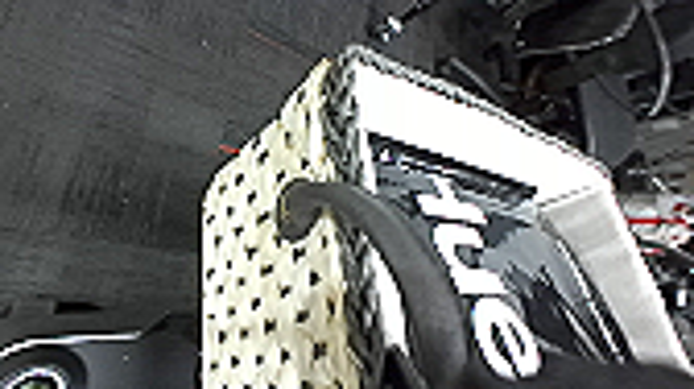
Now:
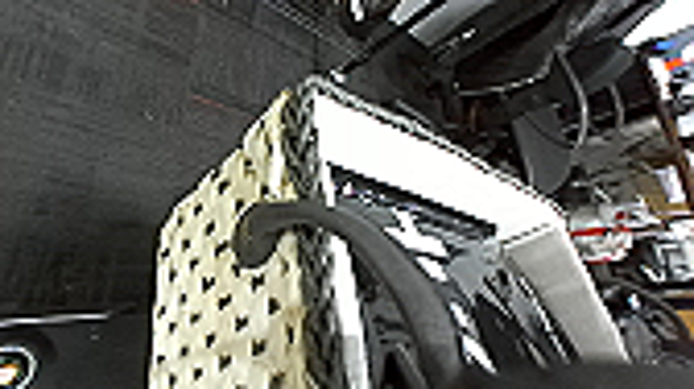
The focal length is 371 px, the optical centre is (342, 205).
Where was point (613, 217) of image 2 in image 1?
[670, 208]
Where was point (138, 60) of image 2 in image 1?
out of view
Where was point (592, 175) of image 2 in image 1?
[653, 163]
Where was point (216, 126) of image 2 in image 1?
[271, 65]
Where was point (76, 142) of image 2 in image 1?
[137, 64]
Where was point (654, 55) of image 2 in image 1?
out of view
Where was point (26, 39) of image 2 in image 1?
out of view
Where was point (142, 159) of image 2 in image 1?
[197, 88]
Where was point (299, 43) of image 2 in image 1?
out of view
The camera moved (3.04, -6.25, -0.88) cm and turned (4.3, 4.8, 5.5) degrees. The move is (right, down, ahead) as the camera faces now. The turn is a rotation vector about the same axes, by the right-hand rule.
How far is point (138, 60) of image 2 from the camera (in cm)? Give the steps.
In image 1: out of view, so can't triangulate
Depth by eye ~ 87.9 cm
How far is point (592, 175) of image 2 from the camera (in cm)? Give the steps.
In image 1: (653, 163)
Lens distortion: small
Without the rotation = (653, 163) rotated by (-4.3, -4.8, -5.5) degrees = (598, 167)
Parallax in y = 167 - 175 = -8 px, too small to triangulate
Depth by eye ~ 256.8 cm
